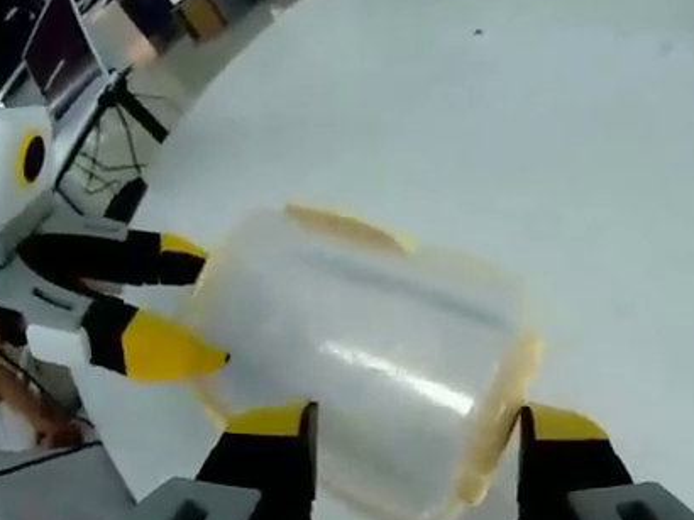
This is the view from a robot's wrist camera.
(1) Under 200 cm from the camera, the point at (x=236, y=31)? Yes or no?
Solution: no
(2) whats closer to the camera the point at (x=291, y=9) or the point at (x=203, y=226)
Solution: point at (x=203, y=226)
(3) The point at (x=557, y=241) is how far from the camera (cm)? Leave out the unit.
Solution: 18.4
